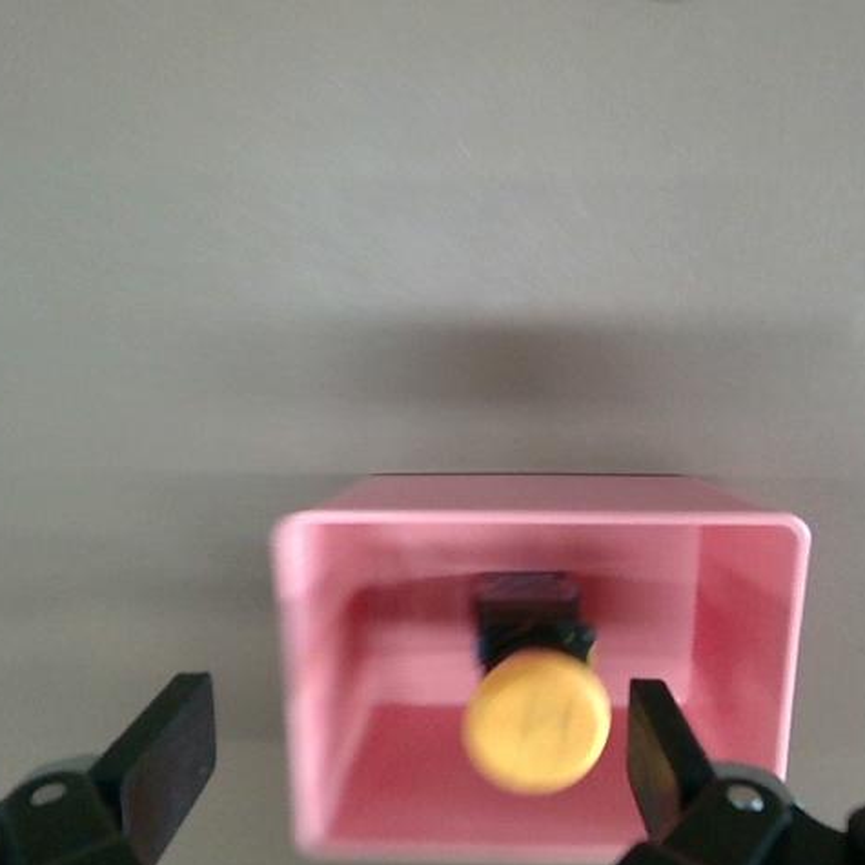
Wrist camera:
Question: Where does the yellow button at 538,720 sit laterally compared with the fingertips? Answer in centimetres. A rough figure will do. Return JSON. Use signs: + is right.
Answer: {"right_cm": 3}

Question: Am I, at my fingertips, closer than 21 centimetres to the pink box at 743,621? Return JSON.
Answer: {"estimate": true}

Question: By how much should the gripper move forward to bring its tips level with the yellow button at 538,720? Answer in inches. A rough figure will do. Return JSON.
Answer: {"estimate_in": 1}

